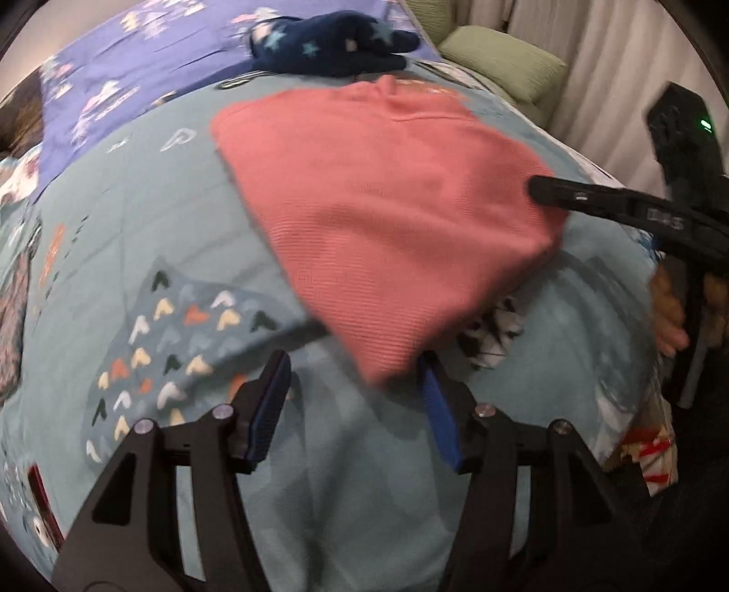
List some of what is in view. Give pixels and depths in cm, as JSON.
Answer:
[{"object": "teal bedspread", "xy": [182, 218], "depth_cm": 18.3}, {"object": "pink cloth", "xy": [387, 218], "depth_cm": 13.4}]

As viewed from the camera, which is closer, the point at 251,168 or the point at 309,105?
the point at 251,168

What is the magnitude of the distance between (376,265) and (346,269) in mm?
14

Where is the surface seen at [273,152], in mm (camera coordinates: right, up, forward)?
(-54, 92, 170)

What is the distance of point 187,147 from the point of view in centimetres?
23.9

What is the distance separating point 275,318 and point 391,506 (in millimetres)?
111

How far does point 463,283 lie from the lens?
0.418 feet

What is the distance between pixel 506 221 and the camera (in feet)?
0.501

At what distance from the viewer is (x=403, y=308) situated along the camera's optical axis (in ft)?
0.383

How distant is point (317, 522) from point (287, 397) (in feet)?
0.210

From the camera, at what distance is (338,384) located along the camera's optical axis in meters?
0.129

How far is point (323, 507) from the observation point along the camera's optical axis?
0.320 ft

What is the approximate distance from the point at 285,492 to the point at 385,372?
74 millimetres

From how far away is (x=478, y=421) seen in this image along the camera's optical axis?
6.9 cm

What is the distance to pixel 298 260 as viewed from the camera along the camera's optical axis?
0.134 meters

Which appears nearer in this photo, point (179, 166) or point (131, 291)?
point (131, 291)

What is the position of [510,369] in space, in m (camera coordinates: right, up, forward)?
(0.088, -0.045, 0.134)

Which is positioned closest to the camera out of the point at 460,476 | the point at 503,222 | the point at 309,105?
the point at 460,476
